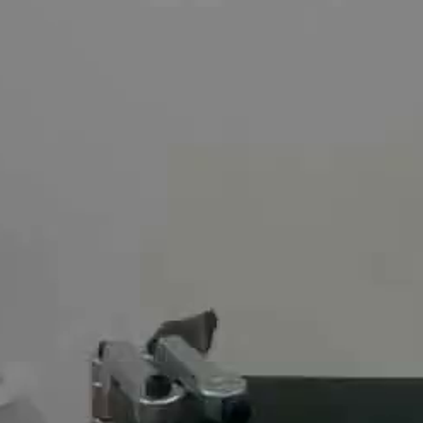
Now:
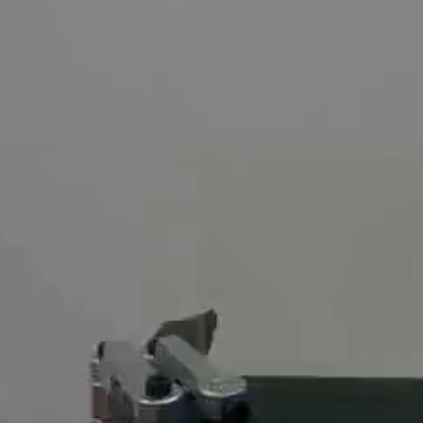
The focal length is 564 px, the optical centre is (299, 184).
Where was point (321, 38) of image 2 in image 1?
[344, 24]
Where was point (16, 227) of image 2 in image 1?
[40, 211]
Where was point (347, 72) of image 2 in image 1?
[370, 58]
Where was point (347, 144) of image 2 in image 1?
[369, 131]
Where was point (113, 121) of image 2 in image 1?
[135, 107]
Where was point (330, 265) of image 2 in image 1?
[350, 252]
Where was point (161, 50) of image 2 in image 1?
[183, 35]
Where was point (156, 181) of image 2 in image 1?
[178, 167]
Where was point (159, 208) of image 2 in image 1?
[181, 194]
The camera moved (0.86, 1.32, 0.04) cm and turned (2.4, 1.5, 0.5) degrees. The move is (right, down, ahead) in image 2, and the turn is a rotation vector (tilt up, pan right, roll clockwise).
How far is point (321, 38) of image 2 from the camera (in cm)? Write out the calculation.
In image 1: (344, 24)
Lens distortion: small
Without the rotation = (344, 24) rotated by (-2.4, -1.5, -0.5) degrees = (327, 49)
Disparity in y = 49 - 38 = 11 px
Pixels from centre = 49 - 184 = -135 px
Depth = (focal length * move down - pixels from centre * move ahead) / disparity = (564 * 1.32 - (-135) * 0.04) / 11 = (744.48 - (-5.4)) / 11 = 749.88 / 11 = 68.2 cm
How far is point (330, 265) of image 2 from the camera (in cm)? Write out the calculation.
In image 1: (350, 252)
Lens distortion: small
Without the rotation = (350, 252) rotated by (-2.4, -1.5, -0.5) degrees = (336, 276)
Disparity in y = 276 - 265 = 11 px
Pixels from centre = 276 - 184 = 92 px
Depth = (focal length * move down - pixels from centre * move ahead) / disparity = (564 * 1.32 - 92 * 0.04) / 11 = (744.48 - 3.68) / 11 = 740.8 / 11 = 67.3 cm
